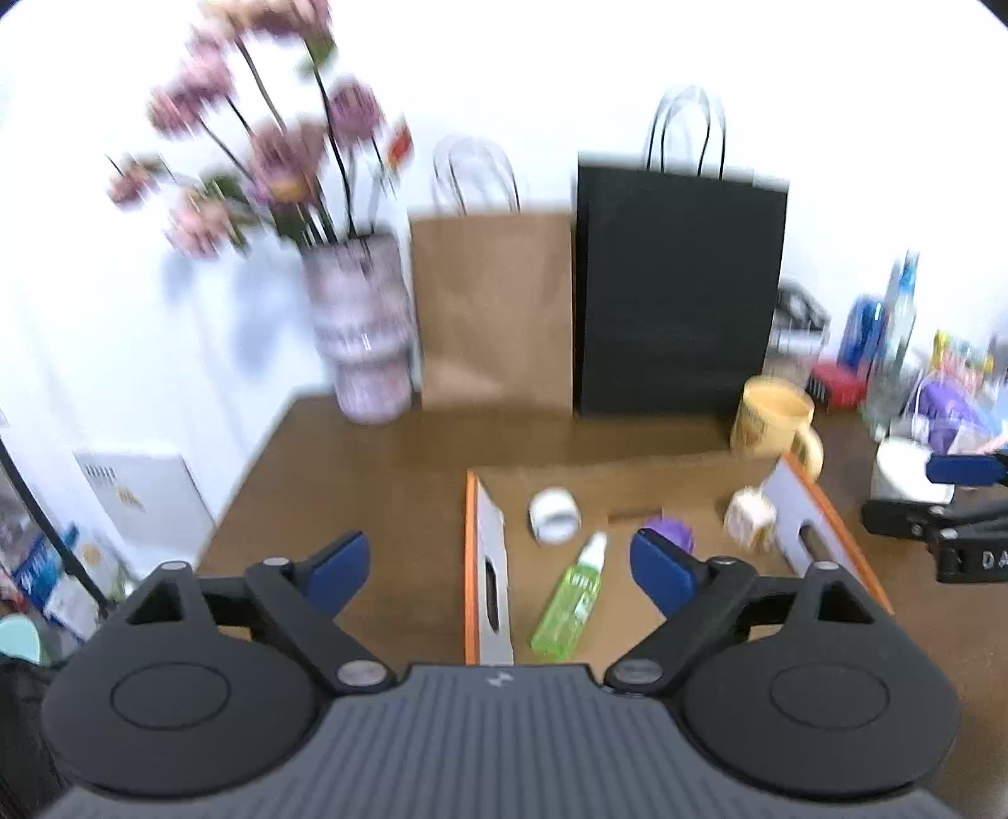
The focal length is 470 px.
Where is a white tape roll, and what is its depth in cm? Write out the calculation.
Location: (554, 518)
Edges: (530, 523), (577, 508)
Size in the image = sqrt((577 - 530)^2 + (523 - 508)^2) = 49 px
Real size: about 4.6 cm
Distance = focal length * real size / size in the image = 470 * 4.6 / 49 = 44.1 cm
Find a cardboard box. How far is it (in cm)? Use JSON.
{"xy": [512, 576], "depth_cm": 40.8}
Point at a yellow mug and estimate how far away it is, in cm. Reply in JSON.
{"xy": [775, 411], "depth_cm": 51.6}
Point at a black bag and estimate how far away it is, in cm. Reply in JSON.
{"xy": [677, 266], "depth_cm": 50.6}
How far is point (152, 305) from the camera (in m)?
0.640
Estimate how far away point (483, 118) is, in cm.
50.8
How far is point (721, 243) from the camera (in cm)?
48.5
